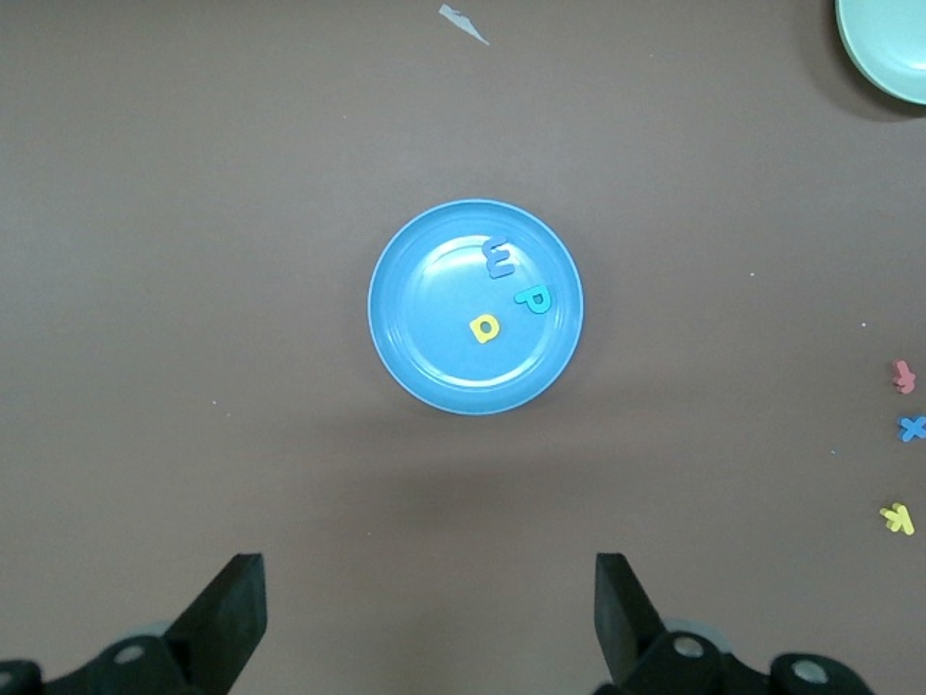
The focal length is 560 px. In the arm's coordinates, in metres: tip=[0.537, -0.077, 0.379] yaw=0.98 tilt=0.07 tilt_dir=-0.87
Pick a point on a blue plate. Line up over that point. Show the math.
Blue plate: pixel (473, 307)
Where the gripper would land: (464, 357)
Error right in the picture ≈ 0.010 m
Error up in the picture ≈ 0.046 m
Picture right, in the arm's axes = (cos(yaw), sin(yaw)) = (cos(0.98), sin(0.98)) = (0.557, 0.830)
Picture up, in the arm's axes = (-sin(yaw), cos(yaw)) = (-0.830, 0.557)
Move = error right × picture right + error up × picture up = 0.010 × (0.557, 0.830) + 0.046 × (-0.830, 0.557) = (-0.033, 0.034) m
Goal = tip + move = (0.537, -0.077) + (-0.033, 0.034) = (0.504, -0.043) m
Length of the move = √((-0.033)² + 0.034²) = 0.047 m
Lined up already (within 0.02 m)? 0.047 ≥ 0.02, so no
